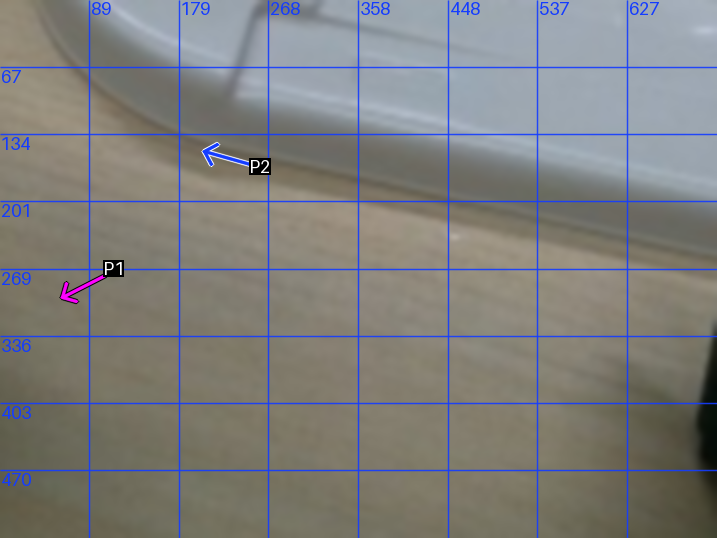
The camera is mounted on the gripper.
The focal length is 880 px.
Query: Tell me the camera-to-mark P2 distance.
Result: About 4.5 inches.
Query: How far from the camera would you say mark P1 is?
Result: 4.0 inches from the camera.
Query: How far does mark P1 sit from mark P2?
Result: About 1.1 inches.
